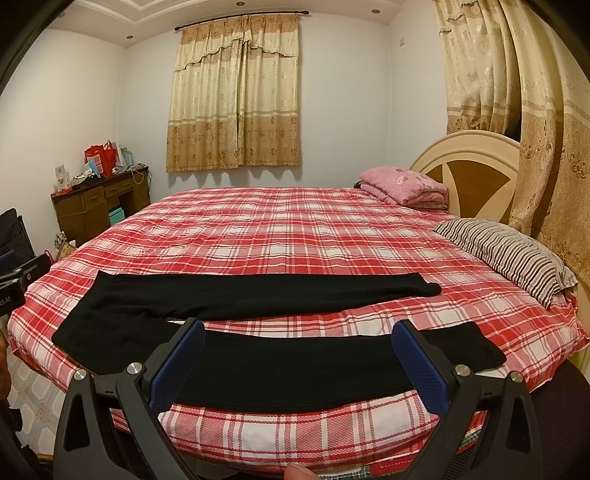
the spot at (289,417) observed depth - 22.1 cm
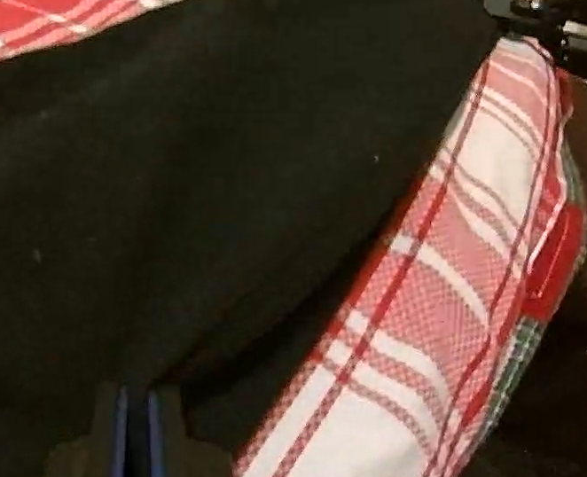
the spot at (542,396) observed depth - 26.9 cm
